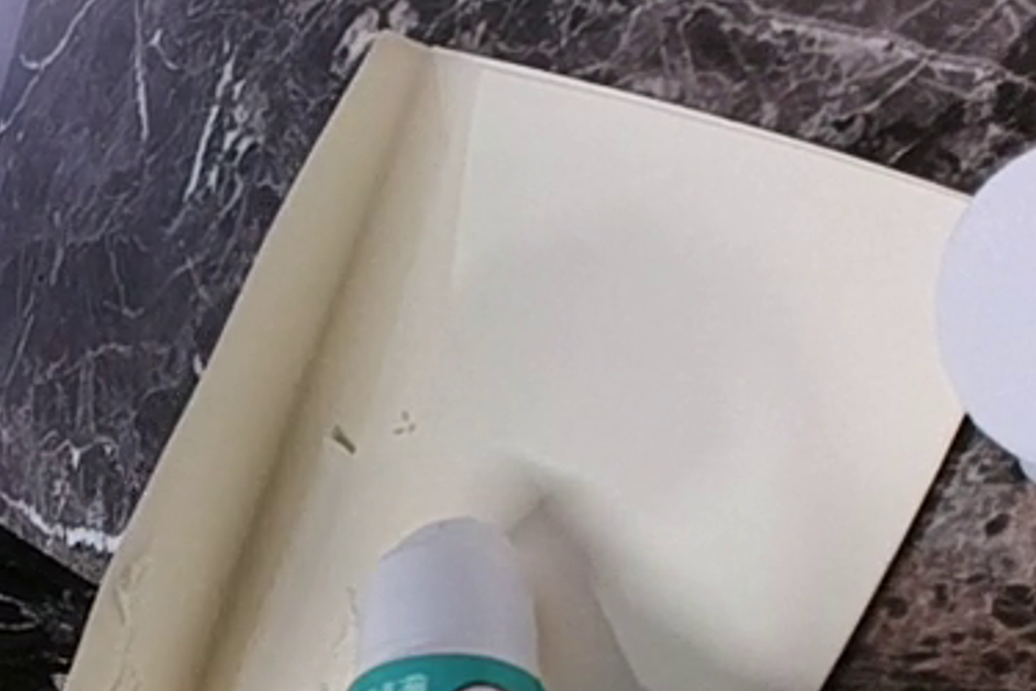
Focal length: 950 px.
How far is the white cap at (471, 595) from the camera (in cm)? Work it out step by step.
Actual size ≈ 1.9 cm
Opposite edges: (369, 594), (532, 597)
Size in the image = √((532 - 369)² + (597 - 594)²) = 163 px
Depth = focal length × actual size / size in the image = 950 × 1.9 / 163 = 11.1 cm
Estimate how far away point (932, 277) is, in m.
0.082
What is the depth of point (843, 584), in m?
0.085
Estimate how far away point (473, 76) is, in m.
0.146
